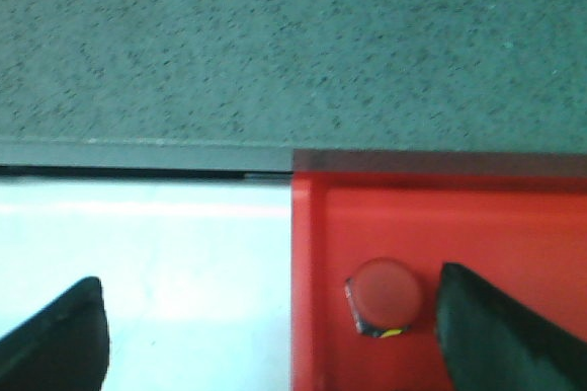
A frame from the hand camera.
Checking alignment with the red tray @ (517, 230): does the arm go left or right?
That's right.
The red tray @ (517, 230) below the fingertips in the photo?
No.
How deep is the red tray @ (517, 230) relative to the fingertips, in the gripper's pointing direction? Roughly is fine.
8 inches along the approach axis.
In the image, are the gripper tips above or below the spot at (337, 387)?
The gripper tips appear above the spot at (337, 387) in the image.
